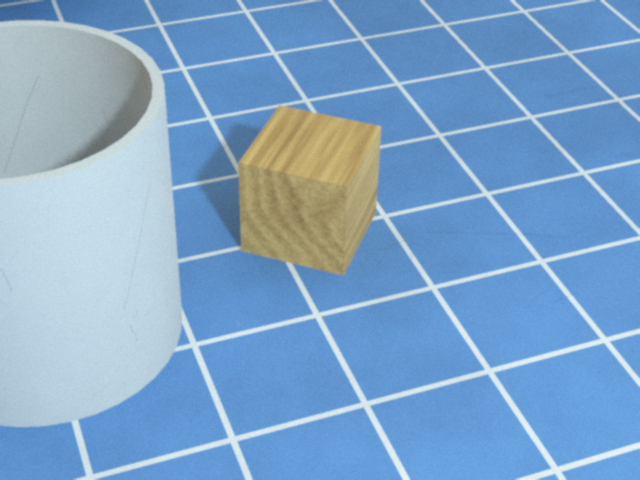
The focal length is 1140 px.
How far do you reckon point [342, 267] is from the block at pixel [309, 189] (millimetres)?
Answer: 30
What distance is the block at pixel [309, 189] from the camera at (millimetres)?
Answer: 345
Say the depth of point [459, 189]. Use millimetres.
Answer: 399
